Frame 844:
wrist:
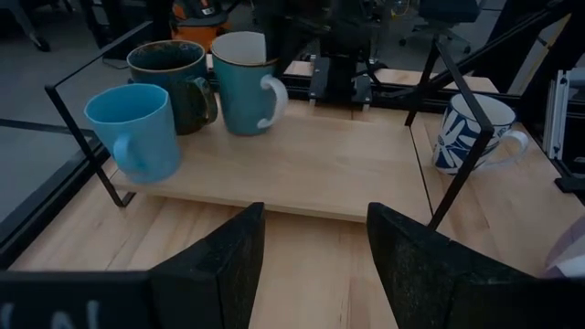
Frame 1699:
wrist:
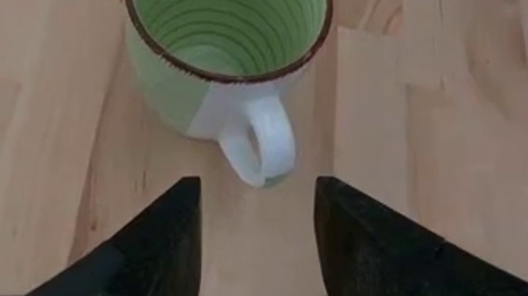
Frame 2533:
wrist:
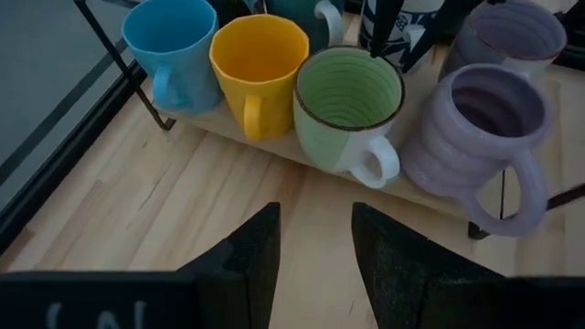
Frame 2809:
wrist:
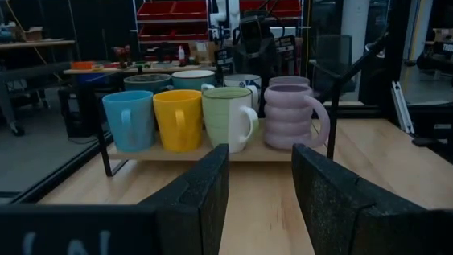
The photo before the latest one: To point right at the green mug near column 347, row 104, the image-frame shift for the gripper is up.
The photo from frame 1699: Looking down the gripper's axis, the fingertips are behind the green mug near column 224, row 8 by 6.9in.
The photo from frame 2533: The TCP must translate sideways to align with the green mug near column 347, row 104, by 1.6in right.
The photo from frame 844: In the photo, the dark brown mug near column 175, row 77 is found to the left of the gripper.
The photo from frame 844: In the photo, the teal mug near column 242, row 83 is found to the left of the gripper.
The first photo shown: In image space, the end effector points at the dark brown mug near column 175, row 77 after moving up.
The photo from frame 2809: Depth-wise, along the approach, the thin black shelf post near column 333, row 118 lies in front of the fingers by 11.8in.
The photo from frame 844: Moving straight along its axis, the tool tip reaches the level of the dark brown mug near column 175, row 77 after 11.0in.
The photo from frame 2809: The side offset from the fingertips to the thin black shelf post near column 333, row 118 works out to 5.5in right.
